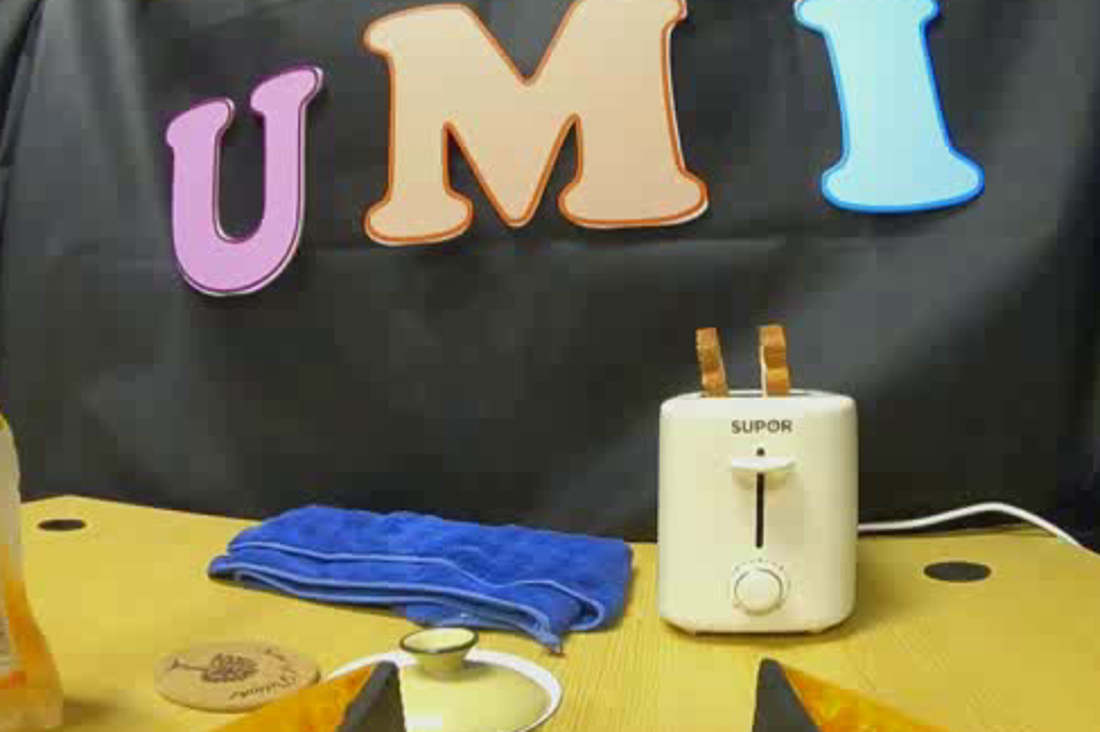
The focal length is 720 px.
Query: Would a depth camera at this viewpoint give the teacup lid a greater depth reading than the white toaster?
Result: no
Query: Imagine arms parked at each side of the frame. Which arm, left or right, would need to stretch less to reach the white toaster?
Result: right
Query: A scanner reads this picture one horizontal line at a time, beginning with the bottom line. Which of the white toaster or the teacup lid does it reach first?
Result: the teacup lid
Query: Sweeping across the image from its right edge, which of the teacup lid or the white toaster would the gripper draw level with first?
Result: the white toaster
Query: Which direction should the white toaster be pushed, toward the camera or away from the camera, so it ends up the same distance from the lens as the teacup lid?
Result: toward the camera
